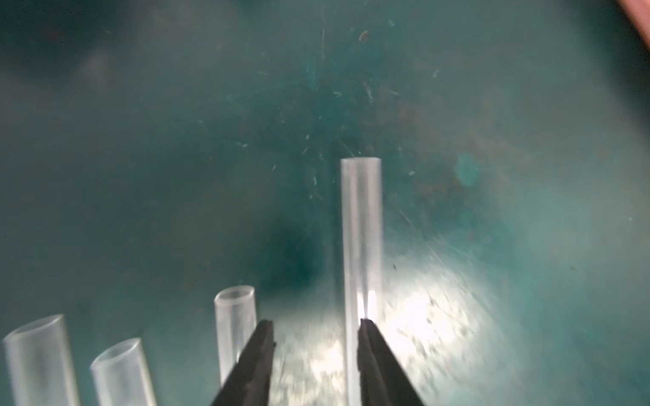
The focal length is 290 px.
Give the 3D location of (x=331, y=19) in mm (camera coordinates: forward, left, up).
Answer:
(117, -3, 74)

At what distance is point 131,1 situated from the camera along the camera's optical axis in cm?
11.0

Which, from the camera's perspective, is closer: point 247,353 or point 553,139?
point 247,353

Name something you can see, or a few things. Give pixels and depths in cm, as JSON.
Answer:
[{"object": "outermost tube", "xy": [362, 242], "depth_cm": 12.5}]

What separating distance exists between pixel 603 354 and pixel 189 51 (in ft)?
0.73

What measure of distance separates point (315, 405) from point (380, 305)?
0.159 ft

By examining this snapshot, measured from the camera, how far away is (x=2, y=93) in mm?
108

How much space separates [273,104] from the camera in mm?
118

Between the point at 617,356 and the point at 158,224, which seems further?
the point at 617,356

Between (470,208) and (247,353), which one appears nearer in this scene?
(247,353)

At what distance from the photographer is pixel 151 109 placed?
0.372ft

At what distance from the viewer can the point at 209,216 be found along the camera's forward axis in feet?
0.39

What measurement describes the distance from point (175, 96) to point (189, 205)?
43 millimetres

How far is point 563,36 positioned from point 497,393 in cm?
15.2

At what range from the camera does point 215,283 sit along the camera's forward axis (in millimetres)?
120

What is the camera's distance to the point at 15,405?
11.6 centimetres

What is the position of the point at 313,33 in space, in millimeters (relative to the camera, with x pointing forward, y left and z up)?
(117, 5, 68)

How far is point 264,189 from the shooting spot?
12.0 centimetres
